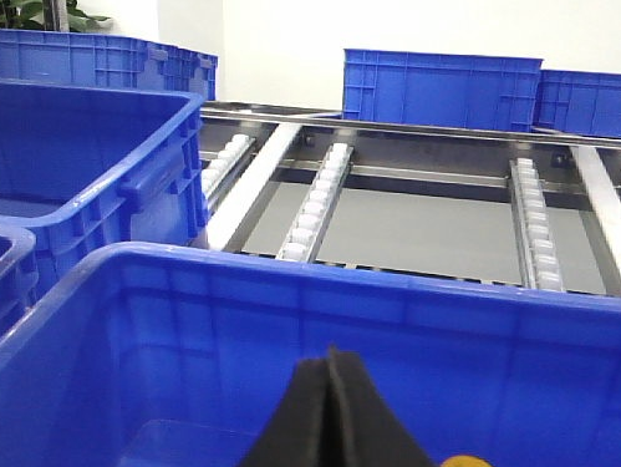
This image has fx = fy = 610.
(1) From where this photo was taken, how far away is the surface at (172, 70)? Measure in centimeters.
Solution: approximately 176.2 centimeters
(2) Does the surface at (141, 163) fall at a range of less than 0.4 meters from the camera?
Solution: no
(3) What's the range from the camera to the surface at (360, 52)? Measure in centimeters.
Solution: approximately 139.9 centimeters
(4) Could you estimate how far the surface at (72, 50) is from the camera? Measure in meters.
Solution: approximately 1.494 meters
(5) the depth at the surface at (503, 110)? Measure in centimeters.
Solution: approximately 138.4 centimeters
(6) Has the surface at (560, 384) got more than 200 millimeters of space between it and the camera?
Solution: yes
